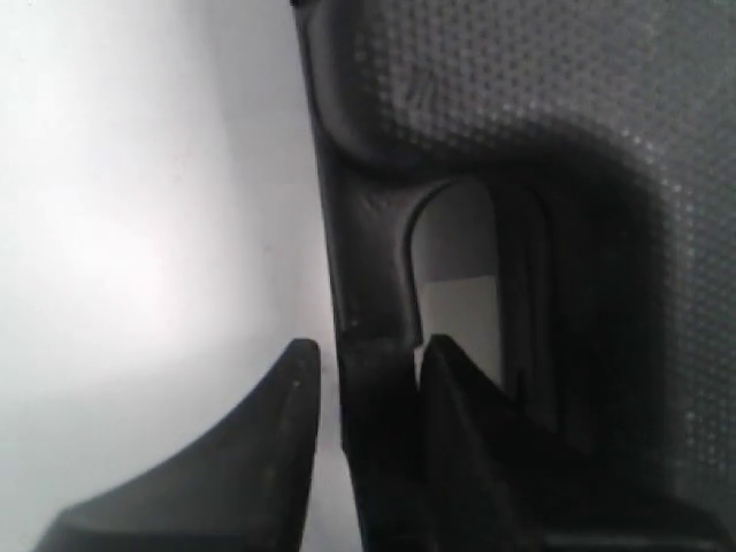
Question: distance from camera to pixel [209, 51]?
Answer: 12.7 centimeters

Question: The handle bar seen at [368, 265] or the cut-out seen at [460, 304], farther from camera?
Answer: the cut-out

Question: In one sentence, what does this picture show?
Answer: It shows a close-up of dark gripper fingers on either side of the edge strip of a black, dimpled plastic object on a light surface.

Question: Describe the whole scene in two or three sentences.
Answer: A dark, textured plastic object with an opening along its edge lies on a pale, shiny surface. Two dark gripper fingers reach in from the bottom of the view, on either side of the strip that borders the opening. The picture is somewhat blurry, with a bright glare on the left.

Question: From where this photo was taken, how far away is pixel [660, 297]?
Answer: 8.7 centimeters

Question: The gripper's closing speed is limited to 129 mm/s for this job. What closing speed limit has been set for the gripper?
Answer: The gripper's closing speed is limited to 129 mm/s.

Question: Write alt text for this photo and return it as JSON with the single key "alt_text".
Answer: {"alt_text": "Close-up of two dark gripper fingers around the edge of a black textured plastic object with an opening, on a pale surface"}

